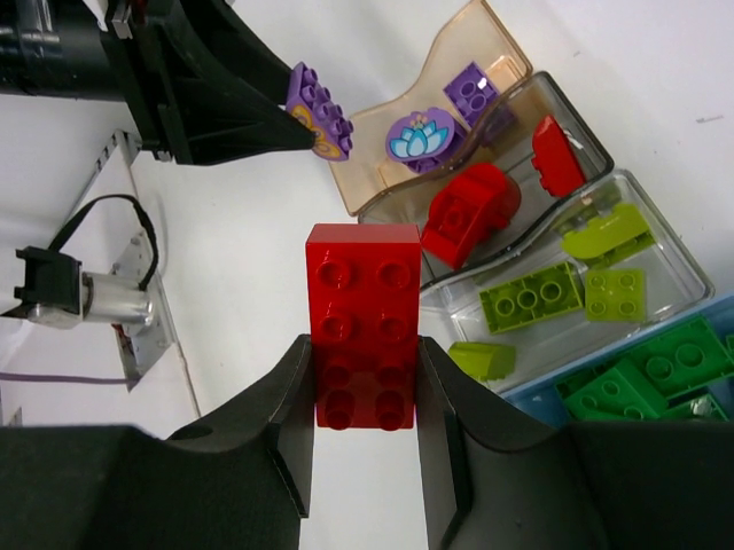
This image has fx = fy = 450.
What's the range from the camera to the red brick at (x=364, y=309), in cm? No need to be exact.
Estimated at 13 cm.

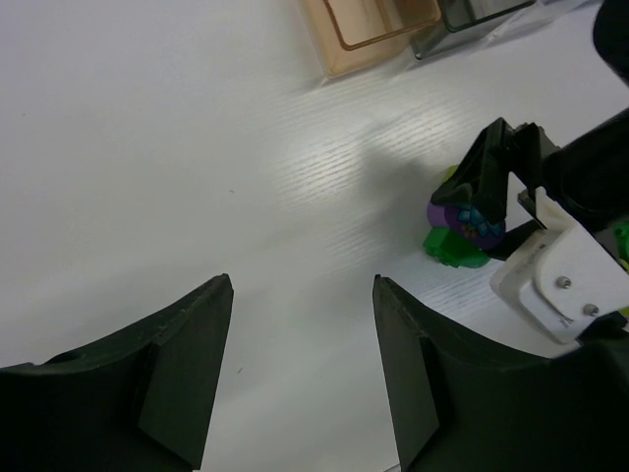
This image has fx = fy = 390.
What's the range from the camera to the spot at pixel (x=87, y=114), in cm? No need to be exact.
Estimated at 30 cm.

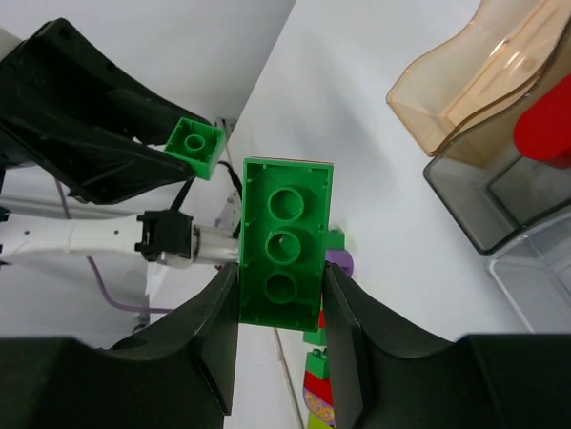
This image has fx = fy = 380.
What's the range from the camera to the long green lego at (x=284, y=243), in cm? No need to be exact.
Estimated at 14 cm.

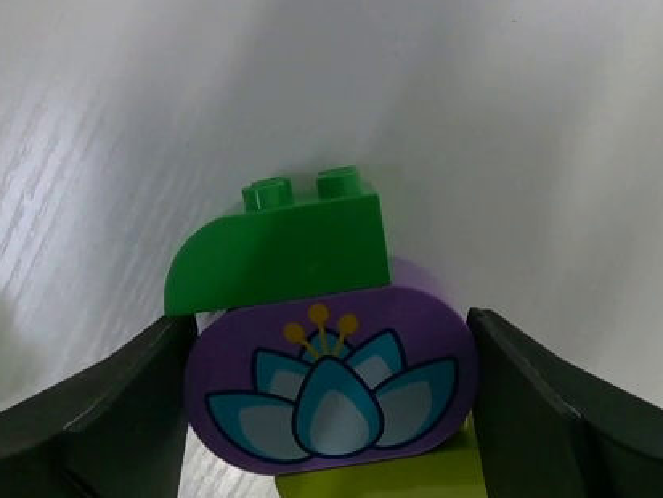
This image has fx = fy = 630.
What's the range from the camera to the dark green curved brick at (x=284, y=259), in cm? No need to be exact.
Estimated at 13 cm.

